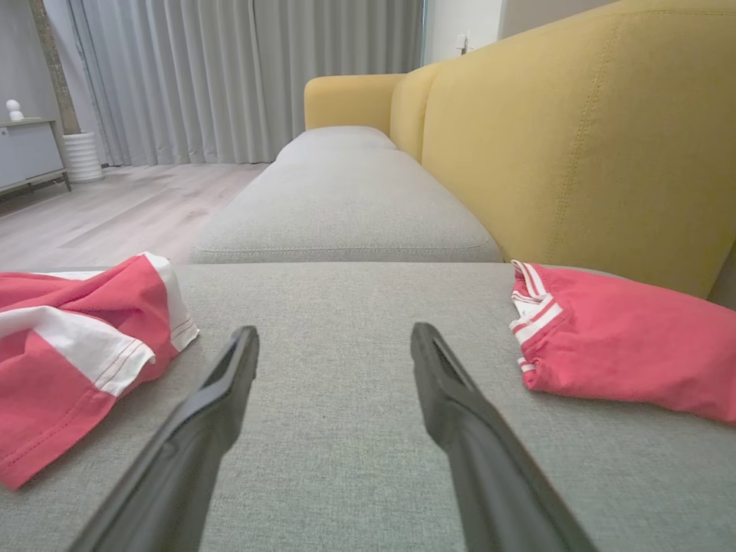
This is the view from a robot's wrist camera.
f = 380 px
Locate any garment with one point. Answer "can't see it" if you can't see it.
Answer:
(7, 353)
